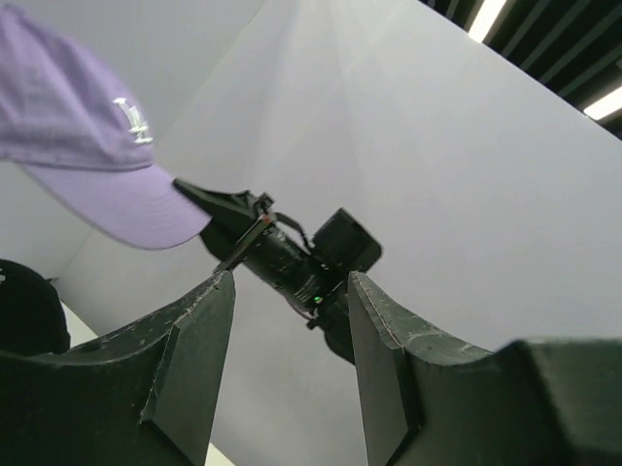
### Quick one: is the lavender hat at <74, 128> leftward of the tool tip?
Yes

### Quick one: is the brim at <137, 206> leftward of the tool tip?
Yes

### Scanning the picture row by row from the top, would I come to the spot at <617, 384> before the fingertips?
No

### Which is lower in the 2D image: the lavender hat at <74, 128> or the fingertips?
The fingertips

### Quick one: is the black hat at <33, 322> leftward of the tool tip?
Yes

